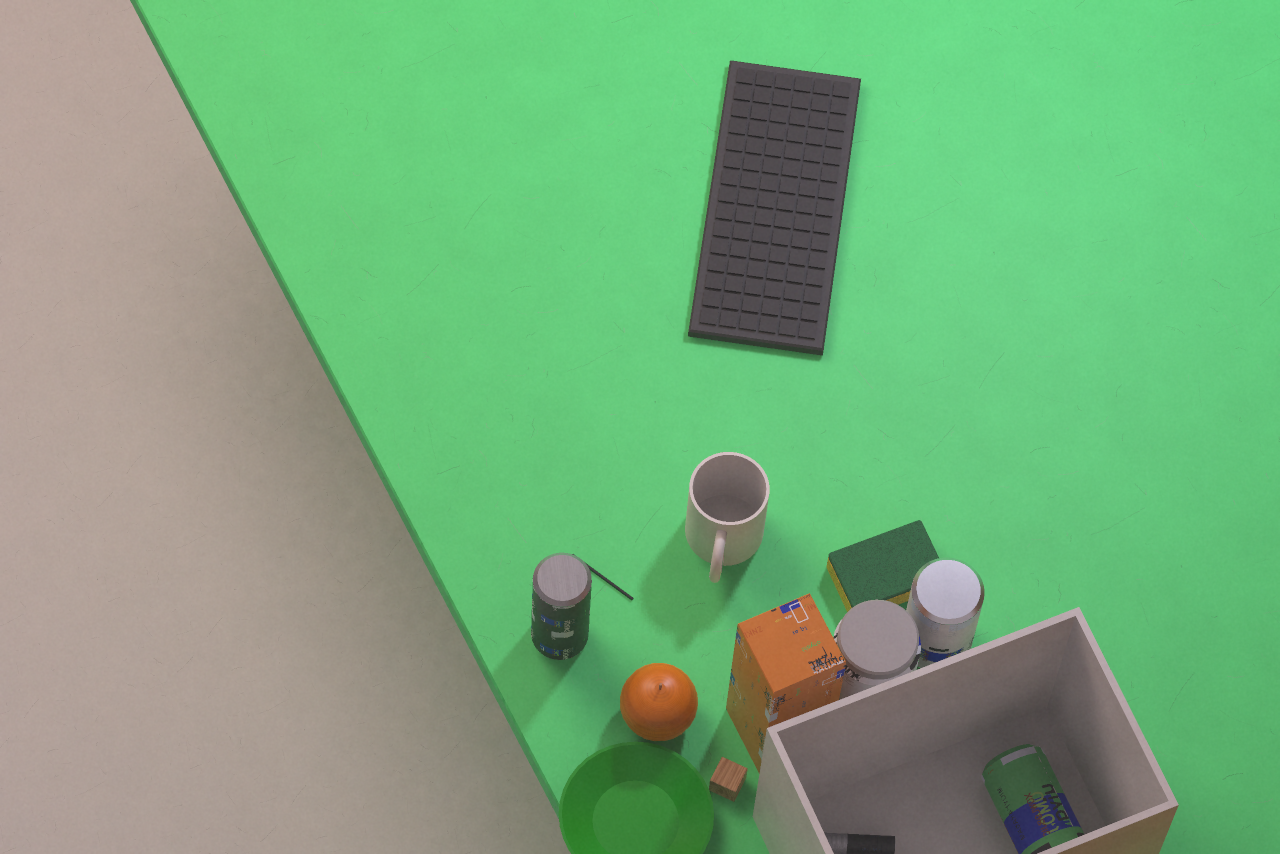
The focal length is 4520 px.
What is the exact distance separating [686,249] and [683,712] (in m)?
0.503

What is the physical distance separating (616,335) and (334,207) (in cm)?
30.3

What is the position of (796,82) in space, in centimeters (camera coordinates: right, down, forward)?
(15.3, -33.7, 441.7)

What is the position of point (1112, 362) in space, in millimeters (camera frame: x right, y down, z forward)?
(451, -62, 4317)

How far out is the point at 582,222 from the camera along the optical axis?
4.362 metres

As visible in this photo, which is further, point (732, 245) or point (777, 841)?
point (732, 245)

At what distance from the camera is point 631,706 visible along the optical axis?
409.2 centimetres

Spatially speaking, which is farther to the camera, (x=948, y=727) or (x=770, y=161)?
(x=770, y=161)

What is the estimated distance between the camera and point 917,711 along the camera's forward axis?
401.7 centimetres

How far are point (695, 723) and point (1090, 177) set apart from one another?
69.4 centimetres

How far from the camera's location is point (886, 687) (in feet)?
12.892

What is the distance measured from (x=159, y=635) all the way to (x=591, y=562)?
2.655 ft

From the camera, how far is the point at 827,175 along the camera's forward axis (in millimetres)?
4374

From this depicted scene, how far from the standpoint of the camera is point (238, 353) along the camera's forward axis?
500.7 cm

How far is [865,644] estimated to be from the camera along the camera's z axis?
13.292ft

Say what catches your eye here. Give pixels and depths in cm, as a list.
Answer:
- battery (861, 843): 407.9 cm
- sponge (881, 565): 418.6 cm

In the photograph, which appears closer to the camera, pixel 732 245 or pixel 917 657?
pixel 917 657

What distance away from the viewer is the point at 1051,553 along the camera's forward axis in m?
4.230
